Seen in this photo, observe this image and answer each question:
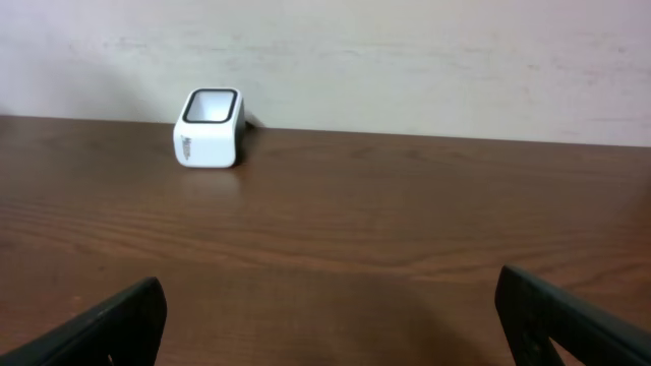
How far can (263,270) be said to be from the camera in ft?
1.056

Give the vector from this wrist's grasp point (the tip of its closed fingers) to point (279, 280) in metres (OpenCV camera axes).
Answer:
(-0.041, 0.058, 0.217)

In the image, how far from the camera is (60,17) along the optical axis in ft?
1.832

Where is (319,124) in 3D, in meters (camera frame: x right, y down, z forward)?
(-0.005, -0.106, 0.614)

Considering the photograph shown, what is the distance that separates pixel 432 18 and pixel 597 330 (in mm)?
542

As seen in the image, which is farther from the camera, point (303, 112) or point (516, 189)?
point (303, 112)

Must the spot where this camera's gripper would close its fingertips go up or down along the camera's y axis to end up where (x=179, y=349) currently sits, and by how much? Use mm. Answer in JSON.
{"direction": "down", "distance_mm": 94}

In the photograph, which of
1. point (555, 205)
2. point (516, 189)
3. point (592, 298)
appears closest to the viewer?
point (592, 298)

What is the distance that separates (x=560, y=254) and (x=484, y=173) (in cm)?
17.2

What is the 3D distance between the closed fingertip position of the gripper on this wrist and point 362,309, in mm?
209

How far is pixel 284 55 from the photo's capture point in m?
0.557

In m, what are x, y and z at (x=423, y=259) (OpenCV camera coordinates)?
(0.104, 0.080, 0.337)

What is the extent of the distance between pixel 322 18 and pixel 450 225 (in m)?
0.370

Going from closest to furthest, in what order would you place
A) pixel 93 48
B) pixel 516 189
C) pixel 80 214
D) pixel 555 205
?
pixel 80 214 < pixel 555 205 < pixel 516 189 < pixel 93 48

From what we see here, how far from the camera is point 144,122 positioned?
2.101ft

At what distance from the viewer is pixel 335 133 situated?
0.607 metres

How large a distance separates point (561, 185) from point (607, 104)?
211mm

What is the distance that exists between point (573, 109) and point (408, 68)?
29.3 centimetres

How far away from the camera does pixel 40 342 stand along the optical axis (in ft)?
0.198

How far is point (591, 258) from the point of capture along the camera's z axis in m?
0.341

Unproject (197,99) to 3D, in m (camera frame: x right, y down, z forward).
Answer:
(-0.193, -0.128, 0.511)

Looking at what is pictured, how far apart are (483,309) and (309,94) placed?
434mm

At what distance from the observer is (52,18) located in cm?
56.0

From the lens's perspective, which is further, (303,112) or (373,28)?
(303,112)

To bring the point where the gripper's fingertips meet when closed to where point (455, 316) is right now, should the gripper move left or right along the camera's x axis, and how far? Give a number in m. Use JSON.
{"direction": "right", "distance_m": 0.113}

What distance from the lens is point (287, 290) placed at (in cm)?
30.2
